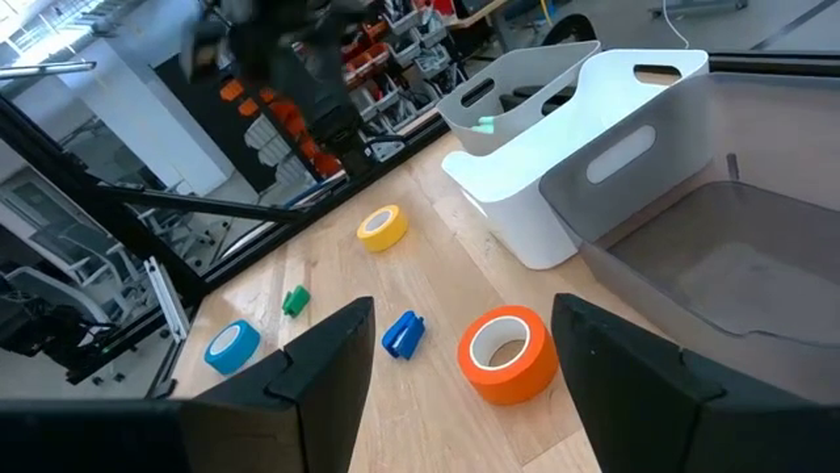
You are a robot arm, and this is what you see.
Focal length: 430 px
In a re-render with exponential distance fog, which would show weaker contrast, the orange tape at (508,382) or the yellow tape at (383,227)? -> The yellow tape
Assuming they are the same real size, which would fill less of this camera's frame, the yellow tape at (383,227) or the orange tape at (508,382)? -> The yellow tape
